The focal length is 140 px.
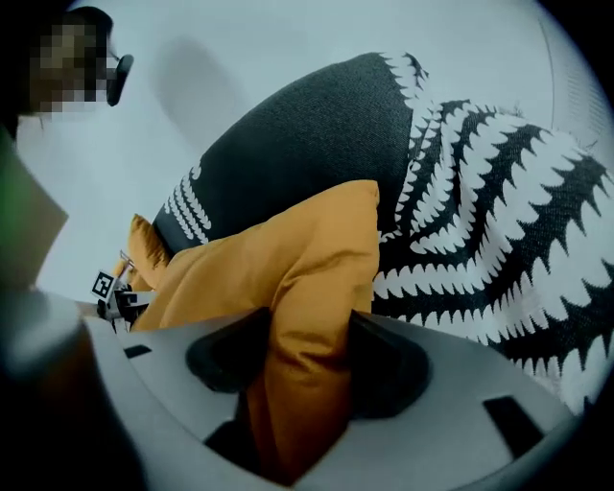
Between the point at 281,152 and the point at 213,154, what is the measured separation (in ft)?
0.57

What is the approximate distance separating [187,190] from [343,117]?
0.42m

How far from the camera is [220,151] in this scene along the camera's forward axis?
25.0 cm

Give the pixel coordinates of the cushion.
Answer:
[289, 269]

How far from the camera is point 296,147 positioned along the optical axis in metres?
0.21

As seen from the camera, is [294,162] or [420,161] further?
[294,162]

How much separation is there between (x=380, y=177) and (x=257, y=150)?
0.22m

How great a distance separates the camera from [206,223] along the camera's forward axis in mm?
364

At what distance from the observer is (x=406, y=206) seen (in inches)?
8.08

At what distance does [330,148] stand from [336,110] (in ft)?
0.19

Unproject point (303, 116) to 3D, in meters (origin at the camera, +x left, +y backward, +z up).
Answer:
(0.009, -0.185, 0.196)

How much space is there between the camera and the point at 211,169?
27.5 centimetres

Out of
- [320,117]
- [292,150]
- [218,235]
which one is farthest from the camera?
[218,235]

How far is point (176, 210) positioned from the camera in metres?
0.39

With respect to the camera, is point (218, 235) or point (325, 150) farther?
point (218, 235)

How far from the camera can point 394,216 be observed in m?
0.22

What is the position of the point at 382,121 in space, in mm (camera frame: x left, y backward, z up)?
(-105, -159, 174)

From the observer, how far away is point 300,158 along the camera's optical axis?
220mm
